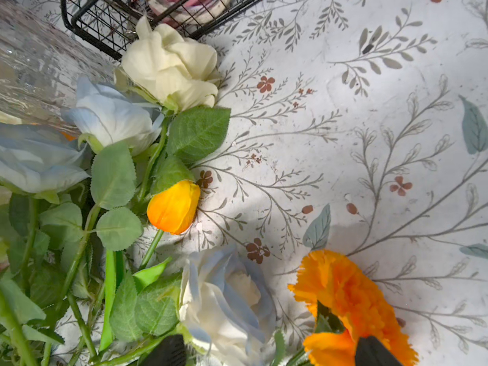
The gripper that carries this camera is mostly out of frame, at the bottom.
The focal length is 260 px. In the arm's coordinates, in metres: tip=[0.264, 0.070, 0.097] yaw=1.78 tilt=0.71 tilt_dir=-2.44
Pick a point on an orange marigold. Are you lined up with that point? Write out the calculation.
Orange marigold: pixel (345, 292)
Spot straight below the gripper: (312, 309)
Gap right in the picture ≈ 0.021 m
Gap up in the picture ≈ 0.012 m
Picture right, in the arm's axes = (cos(yaw), sin(yaw)) = (cos(1.78), sin(1.78)) = (-0.208, 0.978)
Picture up, in the arm's axes = (-sin(yaw), cos(yaw)) = (-0.978, -0.208)
Move = gap right × picture right + gap up × picture up = 0.021 × (-0.208, 0.978) + 0.012 × (-0.978, -0.208) = (-0.016, 0.018) m
Target = tip + move = (0.264, 0.070) + (-0.016, 0.018) = (0.248, 0.088) m
Length of the move = √((-0.016)² + 0.018²) = 0.024 m
Lined up (within 0.02 m)? 0.024 ≥ 0.02, so no
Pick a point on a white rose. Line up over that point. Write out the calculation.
White rose: pixel (227, 307)
Spot straight below the gripper: (312, 309)
Gap right in the picture ≈ -0.047 m
Gap up in the picture ≈ 0.001 m
Picture right, in the arm's axes = (cos(yaw), sin(yaw)) = (cos(1.78), sin(1.78)) = (-0.208, 0.978)
Picture up, in the arm's axes = (-sin(yaw), cos(yaw)) = (-0.978, -0.208)
Move = gap right × picture right + gap up × picture up = -0.047 × (-0.208, 0.978) + 0.001 × (-0.978, -0.208) = (0.009, -0.046) m
Target = tip + move = (0.264, 0.070) + (0.009, -0.046) = (0.273, 0.024) m
Length of the move = √(0.009² + (-0.046)²) = 0.047 m
Lined up before moving (within 0.02 m)? 0.047 ≥ 0.02, so no
